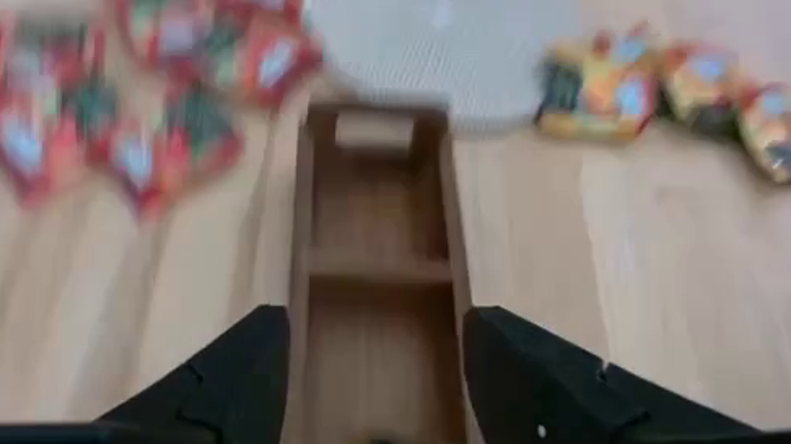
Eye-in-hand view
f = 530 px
<question>My fingers vs the small packet near <790, 158>: how far apart, left to right? Round it.</question>
<answer>Right 0.29 m</answer>
<question>How far does the hand need to go straight ahead to be even with the small packet near <790, 158>? Round it.</question>
<answer>0.24 m</answer>
